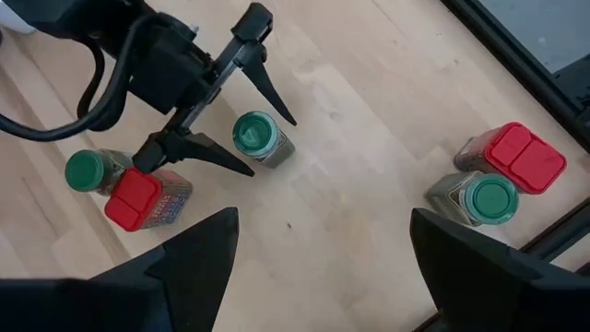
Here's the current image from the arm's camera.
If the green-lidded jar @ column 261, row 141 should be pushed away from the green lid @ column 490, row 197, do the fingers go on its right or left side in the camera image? Right.
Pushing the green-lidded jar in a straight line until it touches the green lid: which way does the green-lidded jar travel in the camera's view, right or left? Right.
